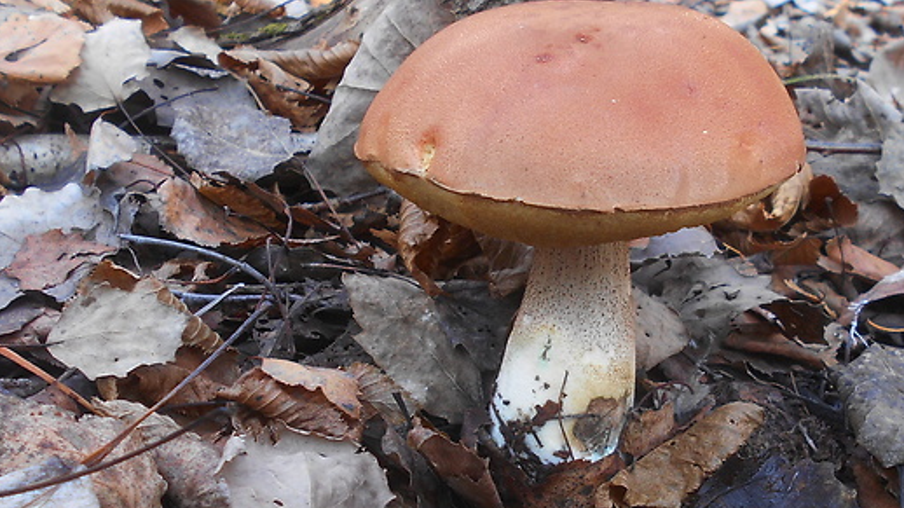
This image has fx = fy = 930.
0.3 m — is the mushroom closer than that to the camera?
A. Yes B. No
A
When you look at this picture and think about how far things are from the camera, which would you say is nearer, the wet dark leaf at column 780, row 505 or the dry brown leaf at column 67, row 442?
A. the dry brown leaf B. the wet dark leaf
A
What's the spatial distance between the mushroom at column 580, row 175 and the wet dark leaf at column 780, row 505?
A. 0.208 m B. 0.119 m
B
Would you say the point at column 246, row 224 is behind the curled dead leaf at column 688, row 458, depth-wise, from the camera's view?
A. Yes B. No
A
